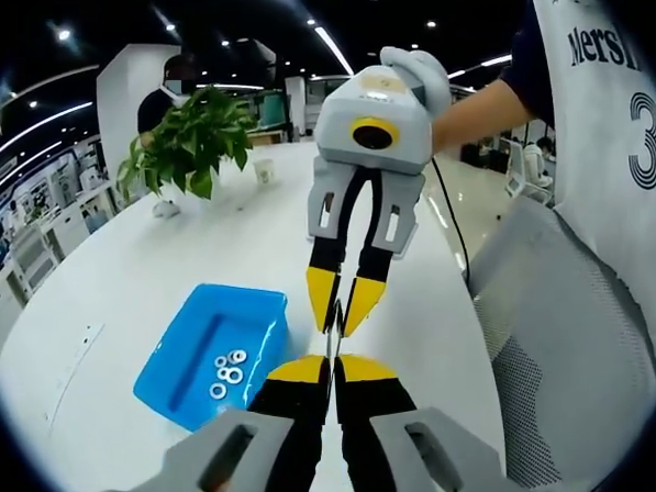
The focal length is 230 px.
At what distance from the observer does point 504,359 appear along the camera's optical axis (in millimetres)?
204

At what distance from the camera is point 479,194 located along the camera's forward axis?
268.2 cm

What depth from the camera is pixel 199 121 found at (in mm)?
389

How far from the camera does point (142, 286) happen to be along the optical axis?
1.079 ft

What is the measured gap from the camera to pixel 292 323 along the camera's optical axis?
273mm

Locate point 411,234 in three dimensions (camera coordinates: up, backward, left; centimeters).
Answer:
(0.8, -15.9, -6.0)

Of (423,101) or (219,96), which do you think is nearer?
(423,101)

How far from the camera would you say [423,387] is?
0.618ft

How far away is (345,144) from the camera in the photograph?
136mm

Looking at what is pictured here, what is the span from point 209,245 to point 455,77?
6634mm

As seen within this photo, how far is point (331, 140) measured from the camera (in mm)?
135

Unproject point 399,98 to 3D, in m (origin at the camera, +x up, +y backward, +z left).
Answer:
(0.078, -0.100, -0.037)

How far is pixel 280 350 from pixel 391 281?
184 mm

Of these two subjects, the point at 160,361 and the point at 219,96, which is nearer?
the point at 160,361

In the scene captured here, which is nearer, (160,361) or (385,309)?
(160,361)

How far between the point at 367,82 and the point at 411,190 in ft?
0.279

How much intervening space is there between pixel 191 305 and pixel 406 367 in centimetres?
25.2
